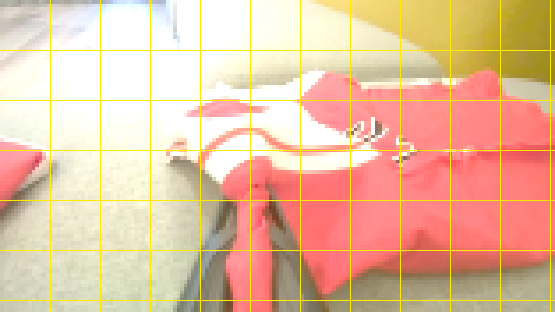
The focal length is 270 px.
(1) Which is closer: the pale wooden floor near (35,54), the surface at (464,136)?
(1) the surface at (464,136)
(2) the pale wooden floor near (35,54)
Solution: 1
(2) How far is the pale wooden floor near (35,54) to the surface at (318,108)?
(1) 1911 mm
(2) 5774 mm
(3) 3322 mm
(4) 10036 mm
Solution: 1
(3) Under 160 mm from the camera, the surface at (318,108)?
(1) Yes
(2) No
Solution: 2
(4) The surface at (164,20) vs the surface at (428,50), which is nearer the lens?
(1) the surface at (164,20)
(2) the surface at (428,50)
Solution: 2
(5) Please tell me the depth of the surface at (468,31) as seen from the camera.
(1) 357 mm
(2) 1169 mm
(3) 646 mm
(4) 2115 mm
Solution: 3
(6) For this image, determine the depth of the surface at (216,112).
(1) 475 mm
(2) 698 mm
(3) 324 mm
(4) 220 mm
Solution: 4
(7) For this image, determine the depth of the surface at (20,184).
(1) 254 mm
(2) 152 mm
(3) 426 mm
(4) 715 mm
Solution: 2
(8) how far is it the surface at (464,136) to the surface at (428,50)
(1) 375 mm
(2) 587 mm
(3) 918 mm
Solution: 2
